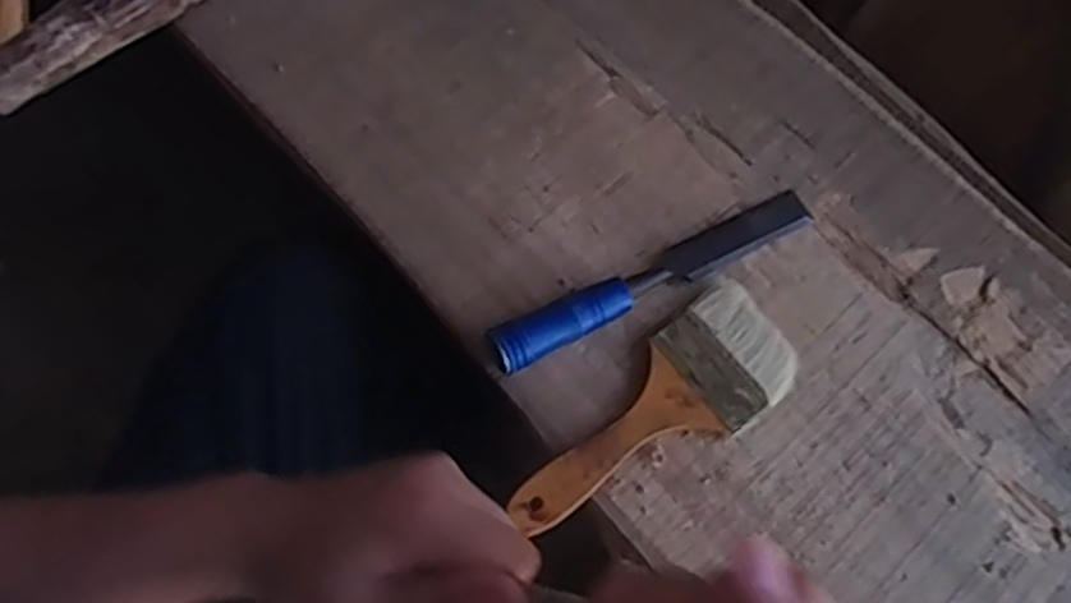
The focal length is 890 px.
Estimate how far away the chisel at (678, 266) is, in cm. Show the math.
Edge pixels: (493, 355), (801, 203)
Actual size parallel to the image plane ≈ 20.5 cm
Apparent size = √((801 − 493)² + (355 − 203)²) = 343 px
Depth = focal length × actual size / apparent size = 890 × 20.5 / 343 = 53.2 cm
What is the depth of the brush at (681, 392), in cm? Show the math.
Edge pixels: (523, 535), (768, 320)
Actual size parallel to the image plane ≈ 18.6 cm
Apparent size = √((768 − 523)² + (535 − 320)²) = 326 px
Depth = focal length × actual size / apparent size = 890 × 18.6 / 326 = 50.8 cm
